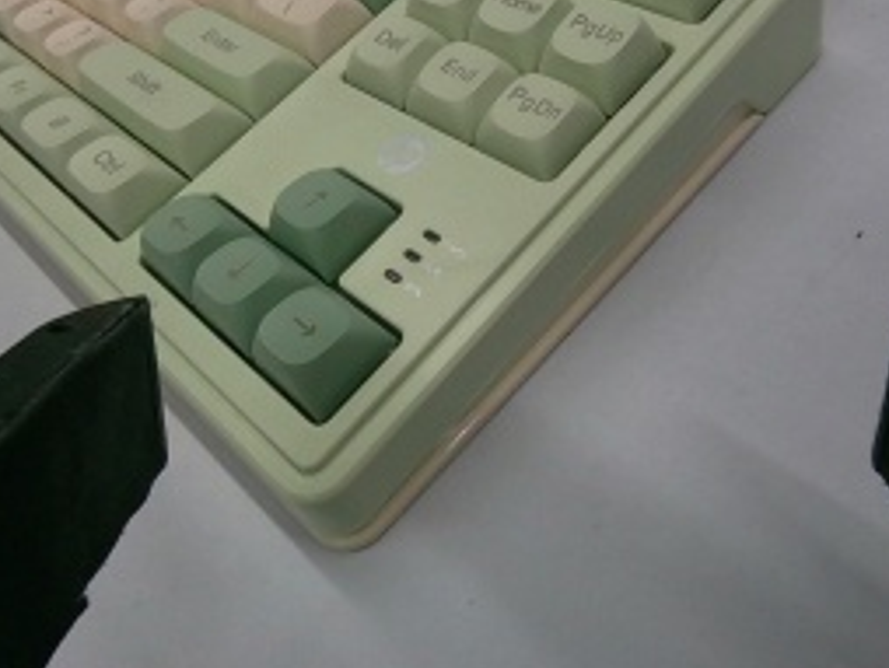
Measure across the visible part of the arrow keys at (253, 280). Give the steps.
True span ≈ 1.7 cm
Edge pixels: (211, 323), (281, 254)
Apparent span = sqrt((281 - 211)^2 + (323 - 254)^2) = 98 px
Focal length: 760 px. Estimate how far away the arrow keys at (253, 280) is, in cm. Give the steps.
Distance = focal length * true span / apparent span = 760 * 1.7 / 98 = 13.2 cm
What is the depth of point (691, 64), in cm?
14.2
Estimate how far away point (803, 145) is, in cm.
16.1
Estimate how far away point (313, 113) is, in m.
0.159
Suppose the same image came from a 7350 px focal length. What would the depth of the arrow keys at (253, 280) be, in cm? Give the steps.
Distance = focal length * true span / apparent span = 7350 * 1.7 / 98 = 127.5 cm
